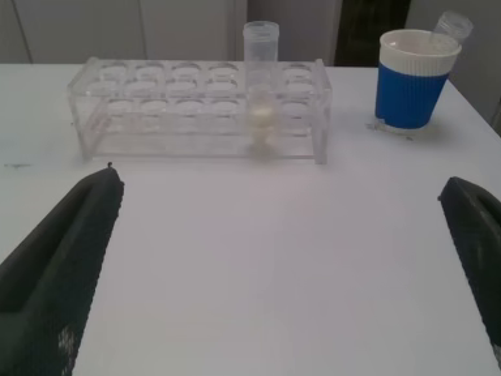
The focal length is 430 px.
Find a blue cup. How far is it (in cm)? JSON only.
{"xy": [419, 56], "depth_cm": 39.5}
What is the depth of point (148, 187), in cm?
38.2
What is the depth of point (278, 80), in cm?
40.5
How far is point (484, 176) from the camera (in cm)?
39.8
